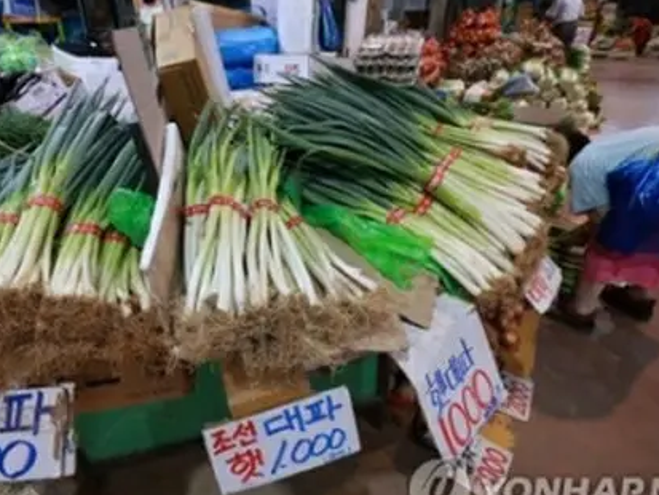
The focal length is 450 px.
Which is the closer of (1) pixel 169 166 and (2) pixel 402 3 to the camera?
(1) pixel 169 166

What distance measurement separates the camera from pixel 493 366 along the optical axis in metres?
1.32

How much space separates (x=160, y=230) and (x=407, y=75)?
3.08m

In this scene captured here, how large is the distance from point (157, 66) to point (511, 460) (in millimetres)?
1982

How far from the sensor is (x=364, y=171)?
1.36m

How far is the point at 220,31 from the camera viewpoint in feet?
11.8

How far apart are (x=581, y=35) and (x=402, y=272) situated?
37.4ft

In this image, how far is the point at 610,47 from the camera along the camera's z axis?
1712 cm

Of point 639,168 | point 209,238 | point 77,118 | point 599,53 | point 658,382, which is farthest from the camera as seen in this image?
point 599,53

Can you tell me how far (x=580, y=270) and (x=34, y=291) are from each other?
264cm

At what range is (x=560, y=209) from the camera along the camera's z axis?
2.18 meters

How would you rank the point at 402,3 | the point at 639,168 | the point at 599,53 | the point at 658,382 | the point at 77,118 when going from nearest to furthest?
1. the point at 77,118
2. the point at 639,168
3. the point at 658,382
4. the point at 402,3
5. the point at 599,53

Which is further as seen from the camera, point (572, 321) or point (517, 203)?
point (572, 321)

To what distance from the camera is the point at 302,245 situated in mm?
1101

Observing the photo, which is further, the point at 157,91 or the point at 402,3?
the point at 402,3

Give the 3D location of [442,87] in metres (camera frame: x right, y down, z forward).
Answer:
(1.07, -1.56, 4.49)

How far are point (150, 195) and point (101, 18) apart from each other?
6031 millimetres

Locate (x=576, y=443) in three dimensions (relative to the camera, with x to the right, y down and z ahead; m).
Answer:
(1.00, 0.81, 2.03)

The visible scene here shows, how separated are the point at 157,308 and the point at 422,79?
13.1 feet

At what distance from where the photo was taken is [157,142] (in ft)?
3.97

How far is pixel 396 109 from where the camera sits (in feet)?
5.14

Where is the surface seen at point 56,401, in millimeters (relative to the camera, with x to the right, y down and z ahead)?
(-625, 352, 956)

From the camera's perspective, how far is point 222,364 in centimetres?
97
